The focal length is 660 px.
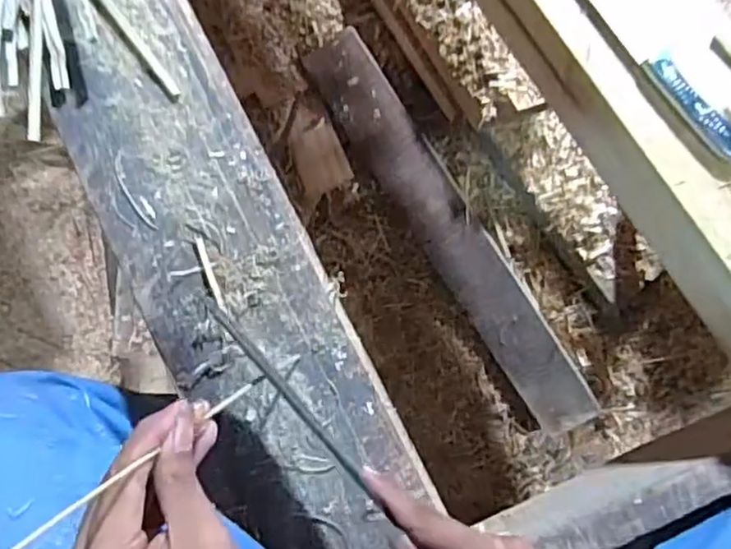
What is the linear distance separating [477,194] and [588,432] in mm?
379

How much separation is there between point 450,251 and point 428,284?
0.217ft

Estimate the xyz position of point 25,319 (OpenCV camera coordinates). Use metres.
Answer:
(-0.531, 0.070, 1.026)

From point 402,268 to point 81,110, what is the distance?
50.3 centimetres

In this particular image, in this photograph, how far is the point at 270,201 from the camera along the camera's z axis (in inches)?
19.99

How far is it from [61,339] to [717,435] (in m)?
0.897

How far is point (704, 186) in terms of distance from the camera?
18.72 inches

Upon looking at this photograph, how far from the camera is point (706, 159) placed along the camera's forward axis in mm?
475

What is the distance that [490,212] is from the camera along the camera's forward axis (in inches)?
35.19

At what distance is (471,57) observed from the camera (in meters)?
0.765

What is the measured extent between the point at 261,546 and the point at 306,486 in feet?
0.161

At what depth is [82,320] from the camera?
1020 mm

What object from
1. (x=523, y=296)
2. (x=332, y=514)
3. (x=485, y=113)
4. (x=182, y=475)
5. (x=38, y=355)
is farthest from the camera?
(x=38, y=355)

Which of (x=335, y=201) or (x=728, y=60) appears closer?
(x=728, y=60)

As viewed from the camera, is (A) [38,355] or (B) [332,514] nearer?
(B) [332,514]

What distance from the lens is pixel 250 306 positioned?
489 millimetres

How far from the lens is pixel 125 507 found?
28.8cm

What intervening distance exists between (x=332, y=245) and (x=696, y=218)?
0.554 meters

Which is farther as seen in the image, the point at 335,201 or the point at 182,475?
the point at 335,201

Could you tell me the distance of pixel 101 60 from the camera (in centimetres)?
53.0

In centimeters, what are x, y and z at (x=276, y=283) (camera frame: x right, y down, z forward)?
(-6.7, 0.7, 49.3)

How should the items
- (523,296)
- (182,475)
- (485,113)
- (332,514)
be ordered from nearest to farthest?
(182,475) → (332,514) → (485,113) → (523,296)

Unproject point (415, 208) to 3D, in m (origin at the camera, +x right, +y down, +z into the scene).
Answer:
(0.067, -0.090, 0.891)
